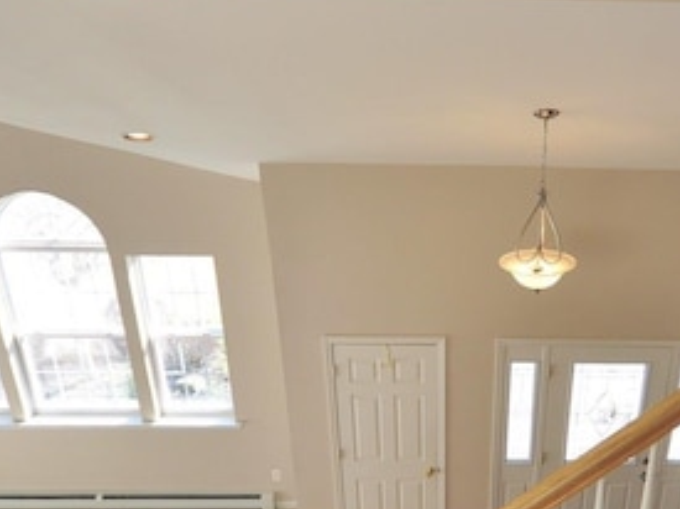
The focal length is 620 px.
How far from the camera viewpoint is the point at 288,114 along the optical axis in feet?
9.02

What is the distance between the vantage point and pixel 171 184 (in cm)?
486

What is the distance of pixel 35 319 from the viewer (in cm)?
563

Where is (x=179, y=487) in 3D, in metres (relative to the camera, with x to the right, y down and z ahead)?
(-1.29, 2.02, 5.57)

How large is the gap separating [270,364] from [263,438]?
0.70 m

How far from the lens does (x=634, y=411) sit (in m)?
4.02

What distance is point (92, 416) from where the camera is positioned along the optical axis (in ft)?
18.6

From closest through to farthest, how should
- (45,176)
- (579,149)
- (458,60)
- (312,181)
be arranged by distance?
(458,60), (579,149), (312,181), (45,176)

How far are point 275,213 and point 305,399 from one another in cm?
132

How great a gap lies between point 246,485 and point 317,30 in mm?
4546

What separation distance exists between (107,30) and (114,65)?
0.94 ft

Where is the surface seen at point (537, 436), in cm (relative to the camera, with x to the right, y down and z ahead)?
(144, 132, 417)

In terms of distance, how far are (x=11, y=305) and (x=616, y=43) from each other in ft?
17.2

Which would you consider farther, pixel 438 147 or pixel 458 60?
pixel 438 147

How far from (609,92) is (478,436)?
2.91m

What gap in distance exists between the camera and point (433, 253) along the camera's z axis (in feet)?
13.1

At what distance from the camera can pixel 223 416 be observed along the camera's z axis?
542 cm

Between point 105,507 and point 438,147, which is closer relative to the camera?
point 438,147

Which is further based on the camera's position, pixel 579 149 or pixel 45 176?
pixel 45 176

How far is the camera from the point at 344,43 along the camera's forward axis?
183cm

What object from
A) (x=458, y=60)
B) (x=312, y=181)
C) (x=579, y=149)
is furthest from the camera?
(x=312, y=181)

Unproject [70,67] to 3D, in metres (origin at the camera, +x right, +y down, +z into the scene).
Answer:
(-0.81, -0.58, 2.28)

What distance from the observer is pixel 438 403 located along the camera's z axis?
13.9 feet
